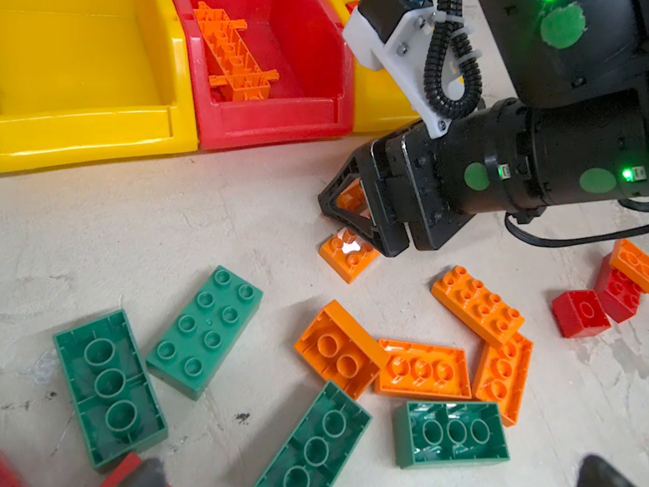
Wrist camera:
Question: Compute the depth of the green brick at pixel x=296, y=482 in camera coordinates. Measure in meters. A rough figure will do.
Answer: Around 0.21 meters.

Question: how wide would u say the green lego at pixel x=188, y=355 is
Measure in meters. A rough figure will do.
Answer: Somewhere near 0.03 meters.

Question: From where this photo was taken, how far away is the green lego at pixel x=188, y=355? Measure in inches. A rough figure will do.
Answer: The green lego at pixel x=188, y=355 sits about 9 inches away.

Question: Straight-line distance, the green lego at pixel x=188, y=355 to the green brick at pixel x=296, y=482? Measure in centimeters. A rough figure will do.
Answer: Best guess: 8 centimeters.

